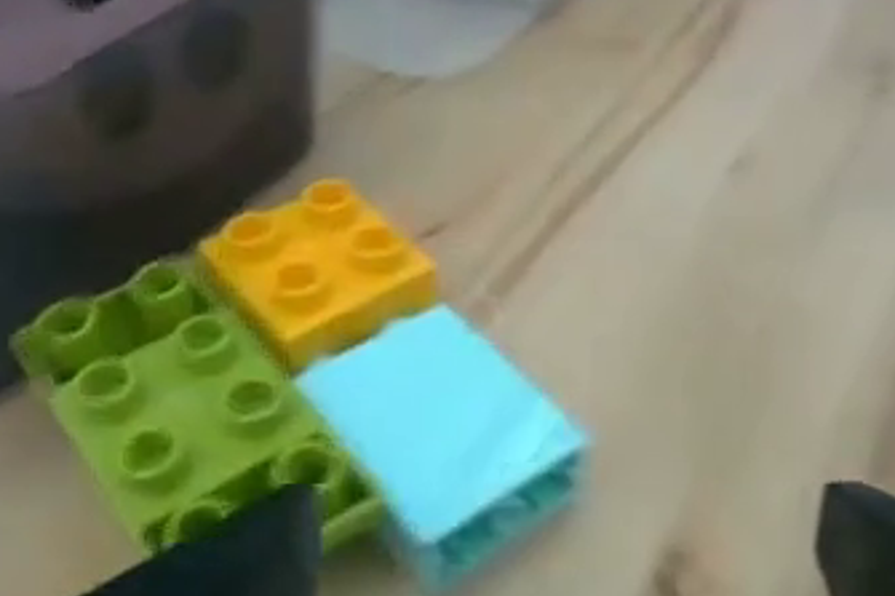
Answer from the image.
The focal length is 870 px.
Suppose the picture is drawn on a screen starting at its bottom row. Which shows up first, the long blue block at (460, 436) or the yellow block at (324, 273)?
A) the long blue block B) the yellow block
Answer:
A
If you stuck a marker halfway between the yellow block at (324, 273) and the long blue block at (460, 436), which side of the marker would the yellow block at (324, 273) be on, left or right?
A) right B) left
Answer:
B
Which way do you tap the yellow block at (324, 273), right or left in this view, to open the gap between it and the long blue block at (460, 436)?
A) left B) right
Answer:
A
